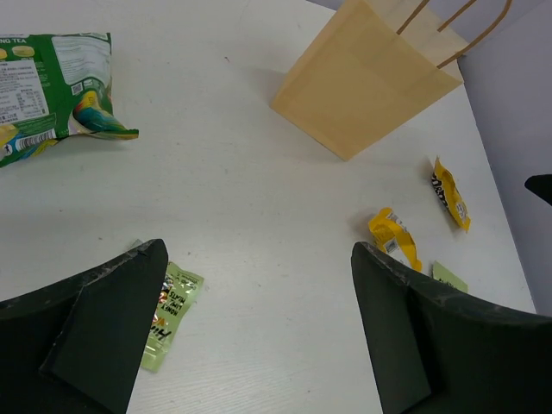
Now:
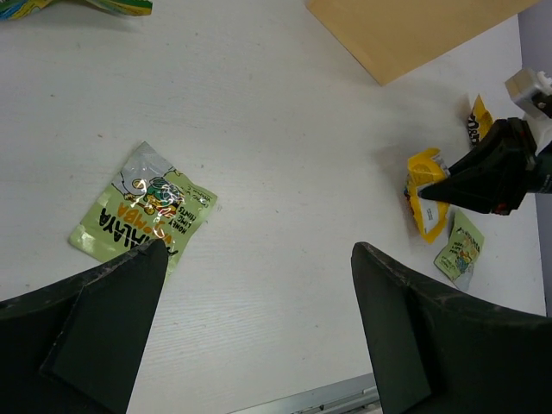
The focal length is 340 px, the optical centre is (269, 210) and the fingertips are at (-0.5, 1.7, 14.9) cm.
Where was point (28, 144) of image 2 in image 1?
[40, 253]
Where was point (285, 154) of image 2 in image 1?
[263, 233]
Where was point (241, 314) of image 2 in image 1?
[234, 386]
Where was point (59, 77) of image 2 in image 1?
[66, 195]
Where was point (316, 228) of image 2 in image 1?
[298, 296]
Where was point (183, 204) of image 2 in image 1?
[173, 289]
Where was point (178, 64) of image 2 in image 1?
[163, 170]
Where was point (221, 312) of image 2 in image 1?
[214, 386]
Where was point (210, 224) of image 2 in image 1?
[198, 304]
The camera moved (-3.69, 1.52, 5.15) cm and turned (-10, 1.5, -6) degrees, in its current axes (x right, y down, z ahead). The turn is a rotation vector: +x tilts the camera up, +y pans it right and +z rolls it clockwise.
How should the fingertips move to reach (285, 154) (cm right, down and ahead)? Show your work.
Same point in image 1: (263, 233)
Lens distortion: small
With the camera's turn undone = (263, 233) rotated by (10, -1.5, 6) degrees = (255, 172)
Disparity in x = 255 − 285 = -30 px
Pixels from centre = 255 − 269 = -14 px
Depth = (focal length × move right − pixels from centre × move ahead) ÷ disparity = (340 × (-3.69) − (-14) × 5.15) ÷ (-30) = (-1254.6 − (-72.1)) ÷ (-30) = -1182.5 ÷ (-30) = 39.4 cm
Right of the camera = (x − centre x) × depth ÷ focal length = (285 − 269) × 39.4 ÷ 340 = 1.9 cm
Down from the camera = (y − centre y) × depth ÷ focal length = (154 − 210) × 39.4 ÷ 340 = -6.5 cm
From the fingertips = (right, down, depth) − fingertips = (1.9, -6.5, 39.4) − (-0.5, 1.7, 14.9) = (2.4, -8.2, 24.5) cm
Between the fingers? no
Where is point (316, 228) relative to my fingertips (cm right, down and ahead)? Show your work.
Same point in image 1: (298, 296)
Lens distortion: small
With the camera's turn undone = (298, 296) rotated by (10, -1.5, 6) degrees = (283, 237)
Disparity in x = 283 − 316 = -33 px
Pixels from centre = 283 − 269 = 14 px
Depth = (focal length × move right − pixels from centre × move ahead) ÷ disparity = (340 × (-3.69) − 14 × 5.15) ÷ (-33) = (-1254.6 − 72.1) ÷ (-33) = -1326.7 ÷ (-33) = 40.2 cm
Right of the camera = (x − centre x) × depth ÷ focal length = (316 − 269) × 40.2 ÷ 340 = 5.6 cm
Down from the camera = (y − centre y) × depth ÷ focal length = (228 − 210) × 40.2 ÷ 340 = 2.1 cm
From the fingertips = (right, down, depth) − fingertips = (5.6, 2.1, 40.2) − (-0.5, 1.7, 14.9) = (6.1, 0.4, 25.3) cm
Between the fingers? no
